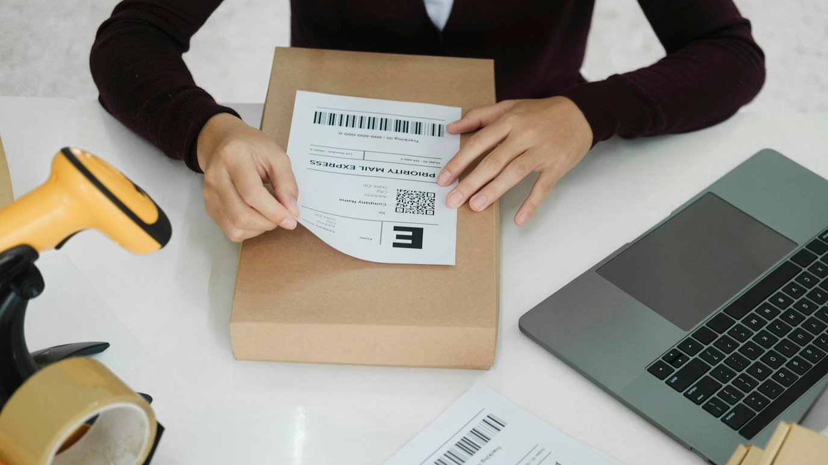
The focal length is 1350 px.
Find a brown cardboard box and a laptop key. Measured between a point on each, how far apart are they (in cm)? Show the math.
Brown cardboard box: at (349, 287), depth: about 119.0 cm
Laptop key: at (761, 291), depth: about 128.2 cm
Offset across the image: about 38.4 cm
Depth offset = 128.2 - 119.0 = 9.2 cm
Straight-line distance = sqrt(offset across the image^2 + depth offset^2) = sqrt(38.4^2 + 9.2^2) = 39.5 cm
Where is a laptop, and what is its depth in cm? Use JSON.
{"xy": [738, 303], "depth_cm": 126.9}
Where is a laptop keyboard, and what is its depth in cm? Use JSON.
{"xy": [785, 328], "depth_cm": 124.6}
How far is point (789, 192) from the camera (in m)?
1.39
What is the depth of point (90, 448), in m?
1.06
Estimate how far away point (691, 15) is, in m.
1.53
